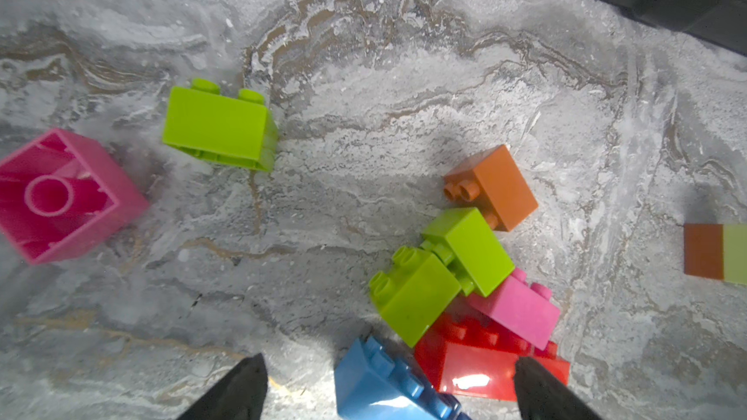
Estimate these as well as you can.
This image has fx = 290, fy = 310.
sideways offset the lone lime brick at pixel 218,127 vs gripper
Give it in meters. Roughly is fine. left by 0.06 m
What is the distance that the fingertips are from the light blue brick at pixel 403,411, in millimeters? 32 mm
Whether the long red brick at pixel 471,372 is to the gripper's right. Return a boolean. true
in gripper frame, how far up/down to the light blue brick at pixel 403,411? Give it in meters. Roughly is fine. down by 0.03 m
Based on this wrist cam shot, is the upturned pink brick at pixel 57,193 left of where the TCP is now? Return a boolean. true
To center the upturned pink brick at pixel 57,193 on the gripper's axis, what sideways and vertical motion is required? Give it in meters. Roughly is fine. left by 0.12 m, up by 0.05 m
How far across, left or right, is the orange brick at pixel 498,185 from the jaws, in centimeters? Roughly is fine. right by 5 cm
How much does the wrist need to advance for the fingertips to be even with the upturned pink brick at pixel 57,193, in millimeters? 33 mm
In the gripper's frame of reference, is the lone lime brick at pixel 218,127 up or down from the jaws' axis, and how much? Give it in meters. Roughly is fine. up by 0.07 m
